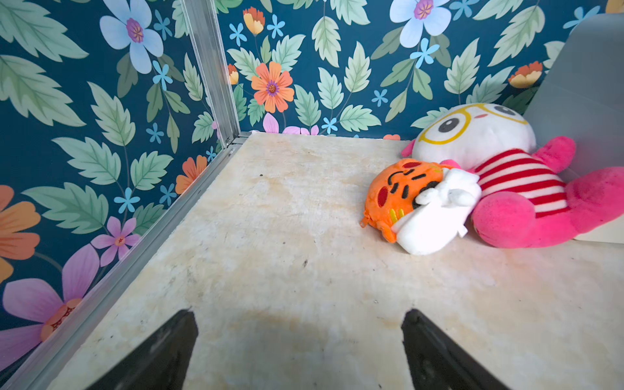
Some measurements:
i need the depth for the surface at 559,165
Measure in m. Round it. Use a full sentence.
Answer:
In camera coordinates, the surface at 559,165 has a depth of 0.22 m.
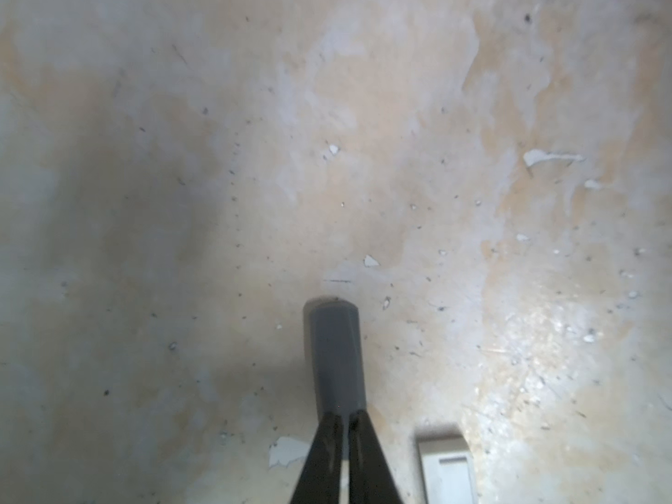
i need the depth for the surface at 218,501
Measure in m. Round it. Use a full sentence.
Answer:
In camera coordinates, the surface at 218,501 has a depth of 0.13 m.
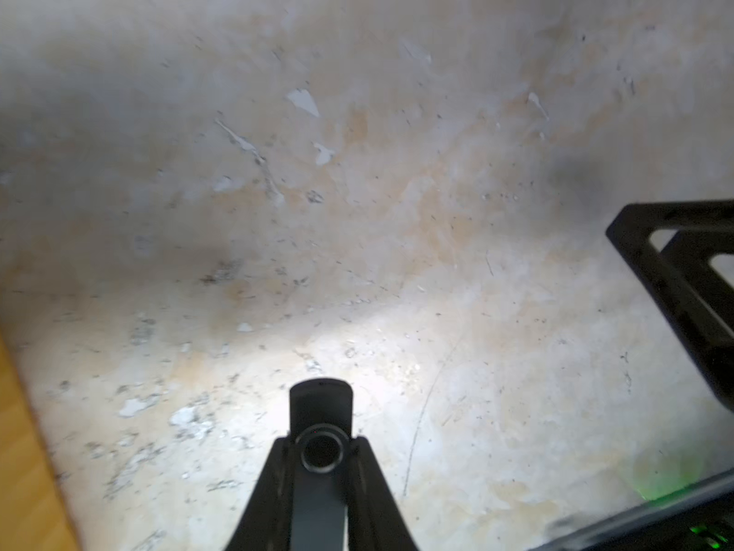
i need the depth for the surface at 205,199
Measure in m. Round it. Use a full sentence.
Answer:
In camera coordinates, the surface at 205,199 has a depth of 0.16 m.
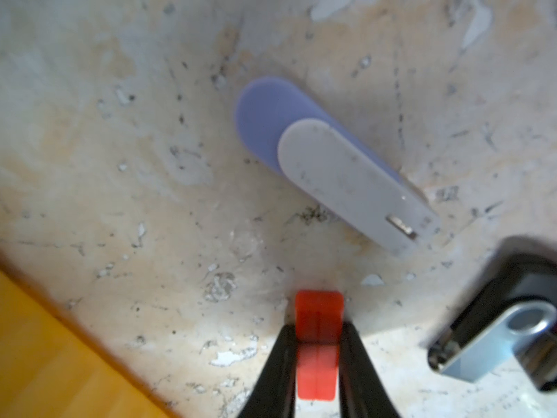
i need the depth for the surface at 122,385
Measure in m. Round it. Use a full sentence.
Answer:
In camera coordinates, the surface at 122,385 has a depth of 0.11 m.
